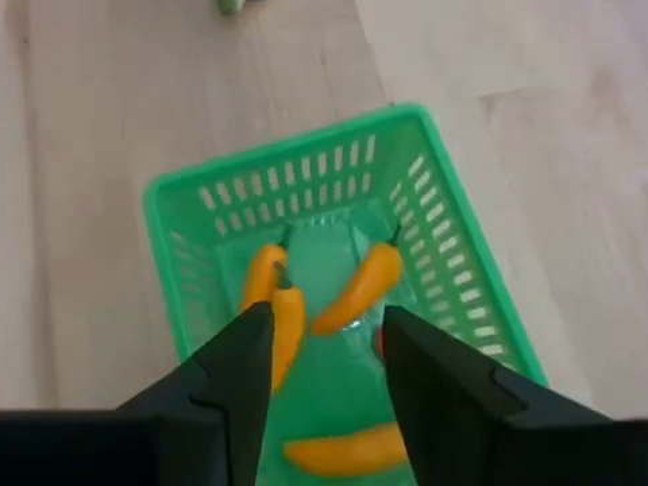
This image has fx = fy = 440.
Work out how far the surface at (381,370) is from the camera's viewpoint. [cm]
The depth is 19.7 centimeters.

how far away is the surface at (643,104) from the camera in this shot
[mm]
Around 240 millimeters.

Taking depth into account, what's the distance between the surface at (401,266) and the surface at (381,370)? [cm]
approx 4.8 centimeters

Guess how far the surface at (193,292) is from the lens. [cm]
The surface at (193,292) sits about 16.5 centimeters away.

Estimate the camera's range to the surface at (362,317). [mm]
202 millimeters.

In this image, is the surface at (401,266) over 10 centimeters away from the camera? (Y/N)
Y

